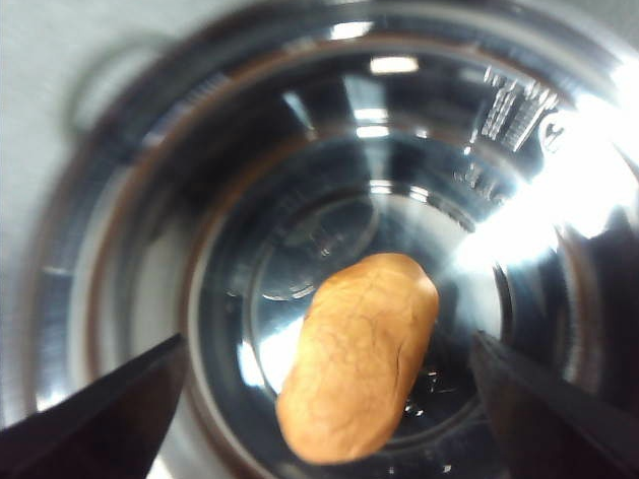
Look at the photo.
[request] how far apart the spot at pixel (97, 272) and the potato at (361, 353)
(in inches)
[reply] Roughly 4.2 in
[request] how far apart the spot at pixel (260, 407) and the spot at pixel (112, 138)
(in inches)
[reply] Roughly 5.8 in
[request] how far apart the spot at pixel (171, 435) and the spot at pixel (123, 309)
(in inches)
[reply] Roughly 2.4 in
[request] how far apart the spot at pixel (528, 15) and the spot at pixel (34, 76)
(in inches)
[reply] Roughly 13.7 in
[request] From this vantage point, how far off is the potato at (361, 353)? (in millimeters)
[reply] Roughly 168 mm
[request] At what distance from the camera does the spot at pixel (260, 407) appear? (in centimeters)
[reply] Roughly 23.7 cm
